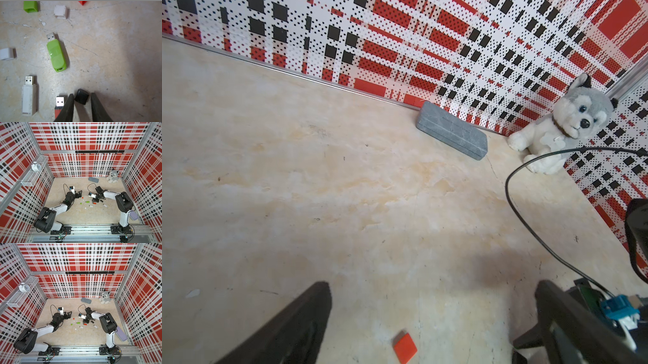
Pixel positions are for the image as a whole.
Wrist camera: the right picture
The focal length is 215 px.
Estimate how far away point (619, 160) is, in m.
0.651
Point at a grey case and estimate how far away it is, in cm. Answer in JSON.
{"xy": [451, 135], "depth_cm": 44.0}
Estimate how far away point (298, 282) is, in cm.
19.9
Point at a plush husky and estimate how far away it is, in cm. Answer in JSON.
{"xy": [562, 123], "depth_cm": 50.4}
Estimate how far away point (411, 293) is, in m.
0.241
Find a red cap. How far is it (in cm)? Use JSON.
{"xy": [405, 347], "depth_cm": 20.2}
